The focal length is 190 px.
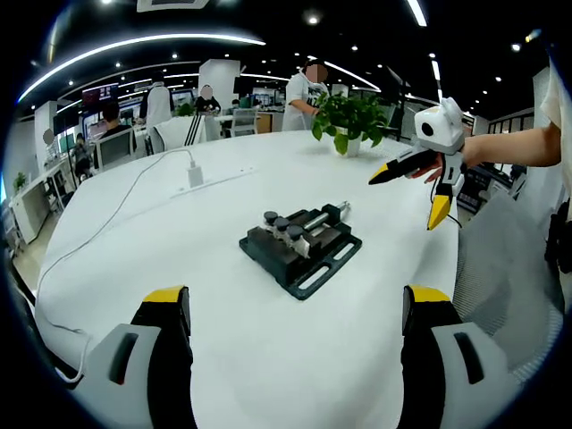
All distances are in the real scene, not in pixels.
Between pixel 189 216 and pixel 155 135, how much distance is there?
802 millimetres

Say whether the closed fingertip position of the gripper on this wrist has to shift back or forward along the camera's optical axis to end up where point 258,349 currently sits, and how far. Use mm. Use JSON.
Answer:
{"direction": "forward", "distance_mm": 32}

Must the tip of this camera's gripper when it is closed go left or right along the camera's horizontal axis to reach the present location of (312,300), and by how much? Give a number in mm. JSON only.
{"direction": "right", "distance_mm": 20}

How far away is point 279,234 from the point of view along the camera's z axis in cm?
23.4

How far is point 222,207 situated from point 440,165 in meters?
0.422

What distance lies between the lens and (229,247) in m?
0.276

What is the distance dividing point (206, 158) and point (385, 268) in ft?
2.332

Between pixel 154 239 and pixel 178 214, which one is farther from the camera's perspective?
pixel 178 214

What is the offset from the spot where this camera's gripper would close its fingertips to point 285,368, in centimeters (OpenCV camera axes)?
(-1.0, 9.4, 1.5)

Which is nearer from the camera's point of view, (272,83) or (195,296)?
(195,296)

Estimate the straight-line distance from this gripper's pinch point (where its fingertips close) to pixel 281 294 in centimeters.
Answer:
10.7

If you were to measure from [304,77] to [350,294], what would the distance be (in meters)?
1.804

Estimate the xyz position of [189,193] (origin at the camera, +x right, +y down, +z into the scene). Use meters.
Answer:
(-0.255, -0.035, 0.421)

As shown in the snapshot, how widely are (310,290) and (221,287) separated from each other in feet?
0.365

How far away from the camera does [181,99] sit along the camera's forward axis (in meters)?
4.374

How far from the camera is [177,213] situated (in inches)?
13.47

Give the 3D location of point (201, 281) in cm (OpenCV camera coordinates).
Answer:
(-11.9, 9.6, 21.3)

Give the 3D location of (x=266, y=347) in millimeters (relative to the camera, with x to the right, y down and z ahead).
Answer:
(-26, 139, 150)

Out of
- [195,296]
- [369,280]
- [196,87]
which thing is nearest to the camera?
[195,296]

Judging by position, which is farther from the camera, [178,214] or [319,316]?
[178,214]

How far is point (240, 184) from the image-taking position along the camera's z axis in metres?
0.477

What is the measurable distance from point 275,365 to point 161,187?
0.521 m

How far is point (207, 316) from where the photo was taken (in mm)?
171

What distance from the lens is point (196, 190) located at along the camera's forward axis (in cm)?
43.4

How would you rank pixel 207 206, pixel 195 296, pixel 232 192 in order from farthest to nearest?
1. pixel 232 192
2. pixel 207 206
3. pixel 195 296

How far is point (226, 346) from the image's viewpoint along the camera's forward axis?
5.68 inches

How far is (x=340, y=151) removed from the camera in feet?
2.447
